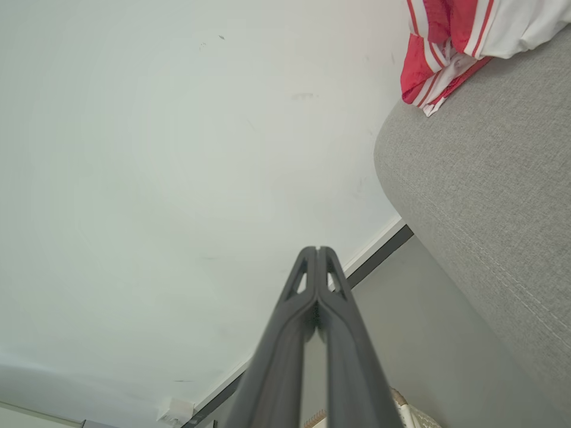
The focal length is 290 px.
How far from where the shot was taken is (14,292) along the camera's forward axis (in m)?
0.761

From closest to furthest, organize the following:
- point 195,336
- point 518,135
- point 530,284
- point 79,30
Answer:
point 530,284
point 518,135
point 79,30
point 195,336

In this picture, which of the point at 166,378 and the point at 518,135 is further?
the point at 166,378

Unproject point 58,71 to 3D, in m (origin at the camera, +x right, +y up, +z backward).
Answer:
(-0.388, 0.244, -0.543)

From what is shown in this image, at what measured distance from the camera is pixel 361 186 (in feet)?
2.169

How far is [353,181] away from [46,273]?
767mm

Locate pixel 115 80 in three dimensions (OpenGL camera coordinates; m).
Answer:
(-0.298, 0.234, -0.554)

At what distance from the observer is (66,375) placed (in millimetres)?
921

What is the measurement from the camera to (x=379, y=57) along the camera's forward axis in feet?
1.781

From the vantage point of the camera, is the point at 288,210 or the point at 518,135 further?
the point at 288,210

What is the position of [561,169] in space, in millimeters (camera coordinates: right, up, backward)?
(177, 30, -166)

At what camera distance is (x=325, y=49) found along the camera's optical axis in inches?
21.15

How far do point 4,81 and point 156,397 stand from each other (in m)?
0.977

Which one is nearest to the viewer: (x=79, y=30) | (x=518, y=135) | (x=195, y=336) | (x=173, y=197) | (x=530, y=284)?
(x=530, y=284)

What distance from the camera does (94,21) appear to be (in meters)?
0.512

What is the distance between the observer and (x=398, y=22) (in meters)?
0.517

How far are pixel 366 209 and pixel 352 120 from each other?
0.210 meters

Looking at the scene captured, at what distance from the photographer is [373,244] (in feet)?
2.406

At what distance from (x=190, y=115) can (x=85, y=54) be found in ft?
0.605

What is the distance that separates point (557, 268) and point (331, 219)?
550 millimetres

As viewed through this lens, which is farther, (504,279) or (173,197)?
(173,197)

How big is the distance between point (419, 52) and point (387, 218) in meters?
0.451

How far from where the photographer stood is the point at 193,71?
55.2 cm
